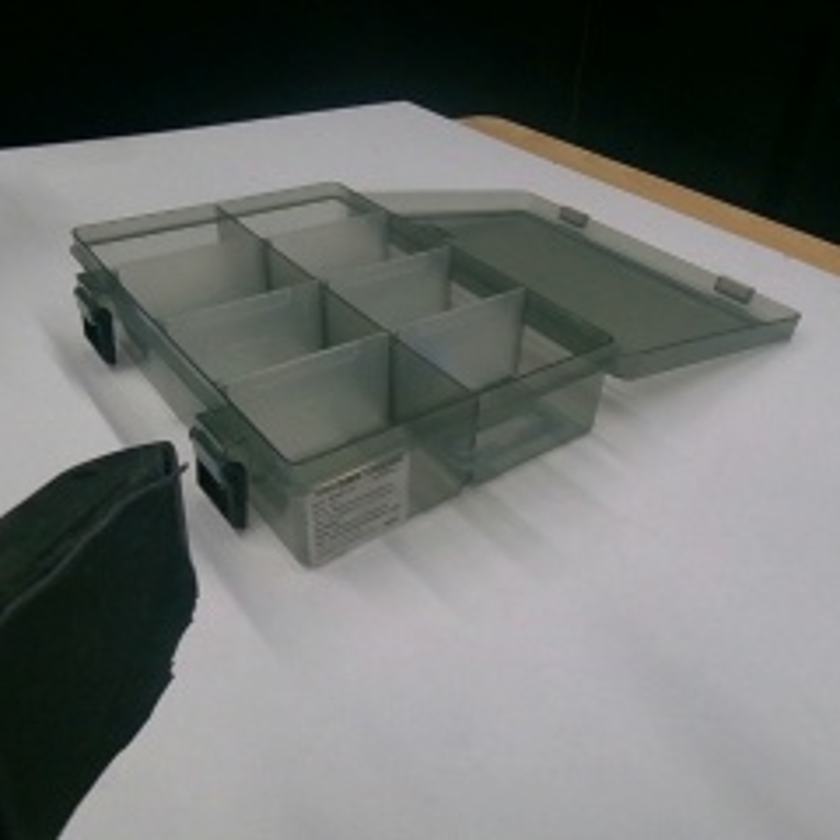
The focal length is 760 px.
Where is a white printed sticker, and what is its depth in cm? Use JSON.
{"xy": [355, 505], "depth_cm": 22.6}
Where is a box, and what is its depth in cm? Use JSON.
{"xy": [376, 341], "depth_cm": 26.3}
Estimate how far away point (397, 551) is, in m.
0.240
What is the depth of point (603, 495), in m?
0.269
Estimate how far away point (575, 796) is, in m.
0.180
